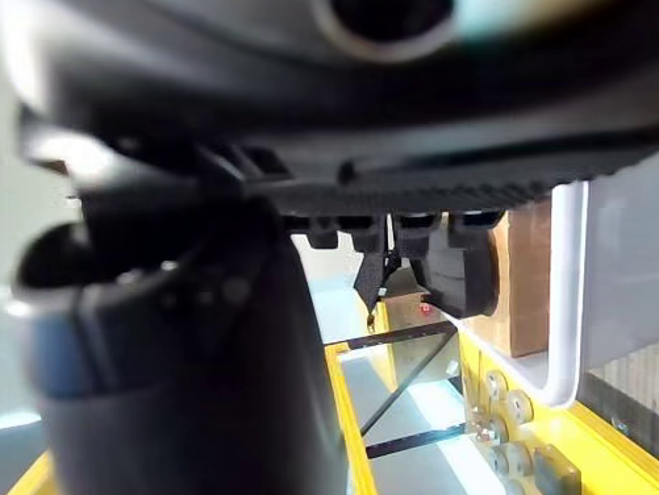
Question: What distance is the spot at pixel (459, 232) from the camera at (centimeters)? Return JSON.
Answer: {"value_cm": 11.3}

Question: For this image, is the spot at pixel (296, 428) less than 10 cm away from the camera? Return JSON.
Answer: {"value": true}

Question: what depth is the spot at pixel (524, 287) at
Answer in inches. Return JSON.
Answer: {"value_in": 19.0}

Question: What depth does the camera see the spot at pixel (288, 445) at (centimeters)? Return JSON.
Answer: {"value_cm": 5.9}

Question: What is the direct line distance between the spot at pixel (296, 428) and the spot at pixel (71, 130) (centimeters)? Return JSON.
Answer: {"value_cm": 5.2}

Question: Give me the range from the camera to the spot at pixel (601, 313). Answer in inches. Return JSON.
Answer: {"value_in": 15.4}

